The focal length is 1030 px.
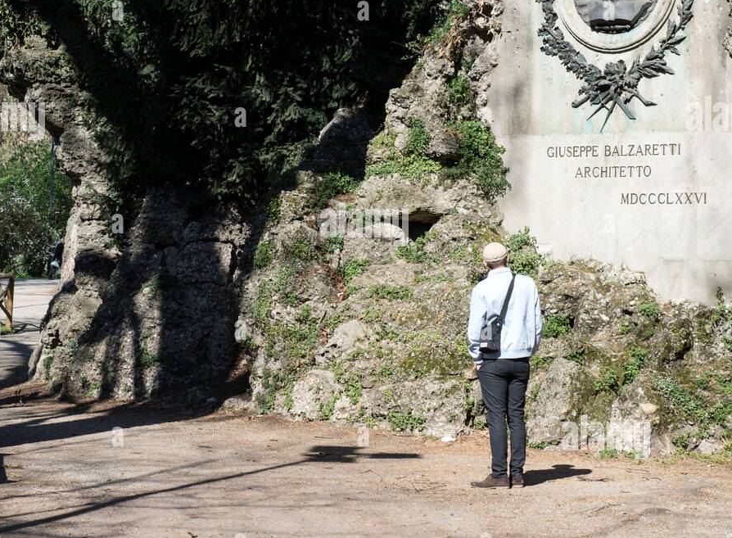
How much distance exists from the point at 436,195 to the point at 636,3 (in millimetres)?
3394

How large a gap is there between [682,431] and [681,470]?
0.79 meters

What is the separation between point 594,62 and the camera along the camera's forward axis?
40.8 ft

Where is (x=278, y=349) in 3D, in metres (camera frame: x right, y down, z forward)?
(-1.12, 1.03, 13.23)

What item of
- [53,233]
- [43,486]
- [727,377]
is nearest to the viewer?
[43,486]

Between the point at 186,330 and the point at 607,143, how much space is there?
6.86 metres

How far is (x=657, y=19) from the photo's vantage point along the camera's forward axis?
473 inches

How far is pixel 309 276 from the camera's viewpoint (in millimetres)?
13617

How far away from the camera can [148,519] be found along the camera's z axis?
768cm

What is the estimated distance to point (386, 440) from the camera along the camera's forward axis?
451 inches

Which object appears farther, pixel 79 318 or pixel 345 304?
pixel 79 318

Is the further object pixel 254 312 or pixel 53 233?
pixel 53 233

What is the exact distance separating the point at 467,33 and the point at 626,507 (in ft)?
24.5

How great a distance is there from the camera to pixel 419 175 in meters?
13.6

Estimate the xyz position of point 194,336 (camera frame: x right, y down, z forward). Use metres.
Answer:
(-2.57, 1.02, 15.47)

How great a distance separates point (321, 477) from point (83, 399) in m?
6.87

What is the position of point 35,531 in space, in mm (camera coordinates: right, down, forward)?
(-2313, 1834, 7225)

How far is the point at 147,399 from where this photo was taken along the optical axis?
1499cm

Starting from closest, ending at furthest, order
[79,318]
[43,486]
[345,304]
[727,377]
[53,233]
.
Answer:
[43,486], [727,377], [345,304], [79,318], [53,233]

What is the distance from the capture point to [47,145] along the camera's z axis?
48788 millimetres

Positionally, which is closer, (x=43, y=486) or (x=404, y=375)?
(x=43, y=486)

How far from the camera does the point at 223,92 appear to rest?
15630 mm

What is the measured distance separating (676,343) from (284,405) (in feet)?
15.8
